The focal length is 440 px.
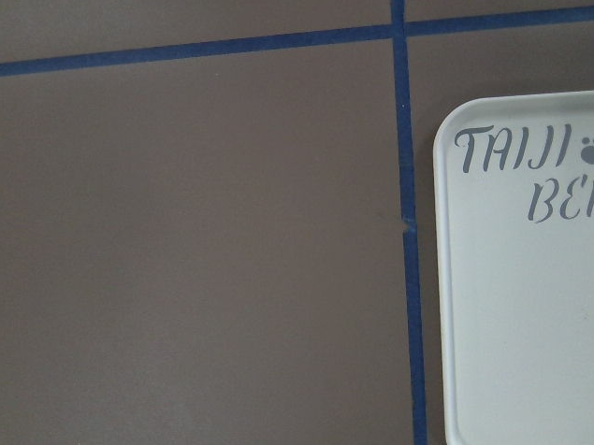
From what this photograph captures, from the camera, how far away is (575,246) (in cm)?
30.1

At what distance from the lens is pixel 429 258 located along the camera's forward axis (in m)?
0.311

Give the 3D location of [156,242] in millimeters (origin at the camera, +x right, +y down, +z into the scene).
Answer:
(-105, 15, 327)

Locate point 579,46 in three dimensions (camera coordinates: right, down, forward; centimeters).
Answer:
(19.2, -12.0, 29.4)

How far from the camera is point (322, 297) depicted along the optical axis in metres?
0.319

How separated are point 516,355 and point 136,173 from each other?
30.6cm

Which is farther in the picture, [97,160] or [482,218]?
[97,160]

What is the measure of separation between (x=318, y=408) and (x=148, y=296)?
153mm

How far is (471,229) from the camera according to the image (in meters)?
0.306

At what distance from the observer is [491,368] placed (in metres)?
0.310

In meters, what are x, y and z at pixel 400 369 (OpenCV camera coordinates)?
(0.076, 0.108, 0.318)

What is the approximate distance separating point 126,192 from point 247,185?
9.2cm

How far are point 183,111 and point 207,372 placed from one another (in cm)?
19.6

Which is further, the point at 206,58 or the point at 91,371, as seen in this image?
the point at 91,371

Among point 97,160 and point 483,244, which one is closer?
point 483,244

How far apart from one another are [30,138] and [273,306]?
223mm

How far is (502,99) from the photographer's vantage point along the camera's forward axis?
0.957ft

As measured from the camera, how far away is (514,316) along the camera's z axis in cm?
30.7

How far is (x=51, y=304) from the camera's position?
1.104ft

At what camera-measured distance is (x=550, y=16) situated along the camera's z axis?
294mm

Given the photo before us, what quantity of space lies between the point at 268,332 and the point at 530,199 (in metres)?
0.210
